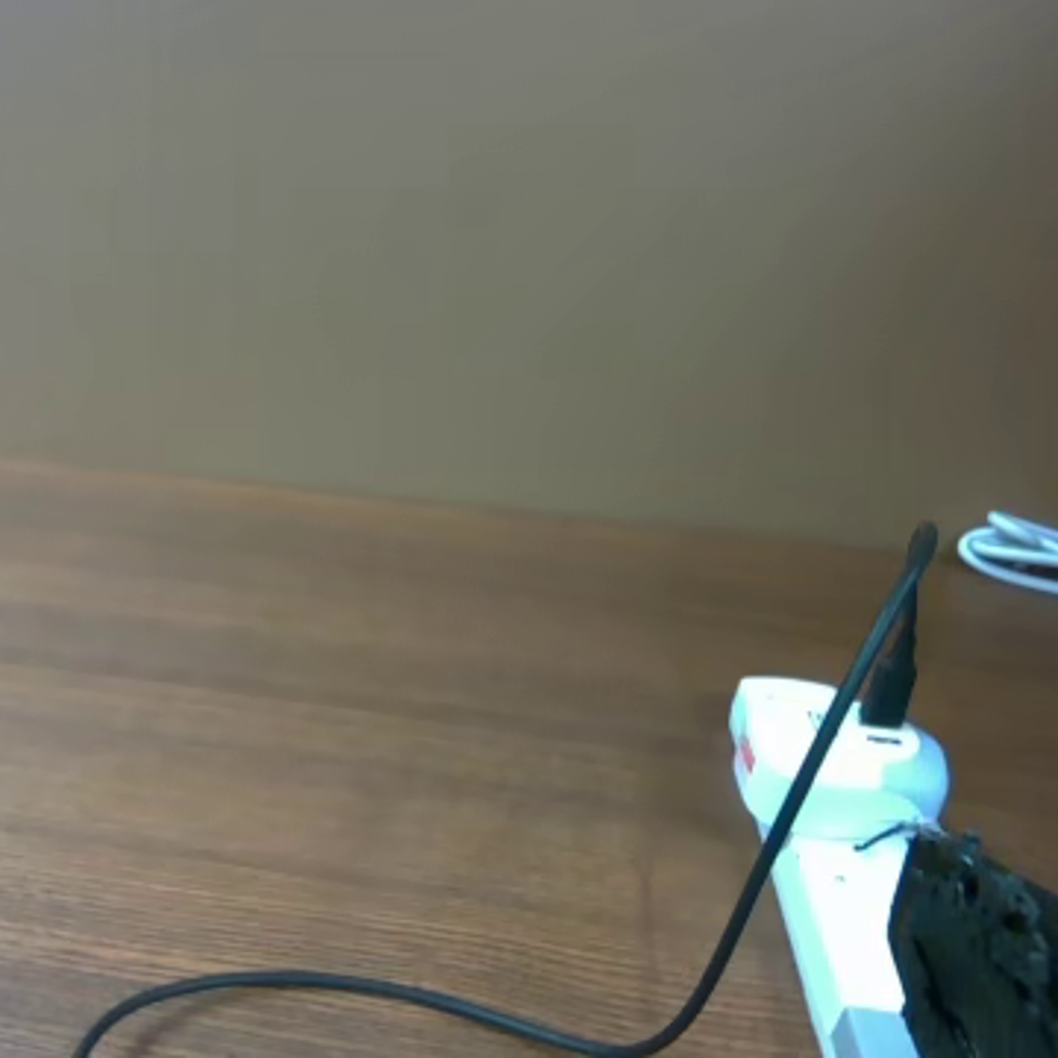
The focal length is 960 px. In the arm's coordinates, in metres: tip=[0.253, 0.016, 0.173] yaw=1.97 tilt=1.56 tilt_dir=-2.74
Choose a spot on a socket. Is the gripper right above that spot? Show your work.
Socket: pixel (844, 780)
Spot straight below the gripper: below the picture
Offset right in the picture ≈ 0.151 m
Offset up in the picture ≈ 0.189 m
Picture right, in the arm's axes = (cos(yaw), sin(yaw)) = (cos(1.97), sin(1.97)) = (-0.389, 0.921)
Picture up, in the arm's axes = (-sin(yaw), cos(yaw)) = (-0.921, -0.389)
Move = offset right × picture right + offset up × picture up = 0.151 × (-0.389, 0.921) + 0.189 × (-0.921, -0.389) = (-0.233, 0.066) m
Target = tip + move = (0.253, 0.016) + (-0.233, 0.066) = (0.020, 0.082) m
Distance to move = √((-0.233)² + 0.066²) = 0.242 m
Lined up (within 0.02 m)? 0.242 ≥ 0.02, so no
